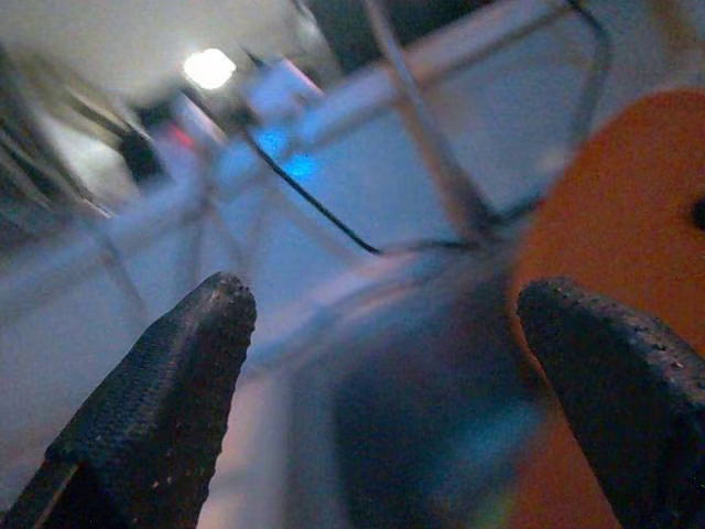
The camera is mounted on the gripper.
- Give me the depth of the spot at [365, 117]. I need it in centimeters. Leave out the unit.
= 49.7
- Along the viewing direction, how far away is the spot at [259, 251]? I need it in centimeters. Leave out the unit.
= 49.9
- Roughly how much farther back than the spot at [548, 359] is the spot at [438, 285]? I need it in centimeters. Leave out the unit.
= 38.3
- Ranking the spot at [219, 202] and the spot at [282, 424] by distance from the camera, which comes out farther?
= spot at [219, 202]
- Estimate how far from the lens the spot at [477, 229] is. I need it in centimeters. Leave out the unit.
= 48.2
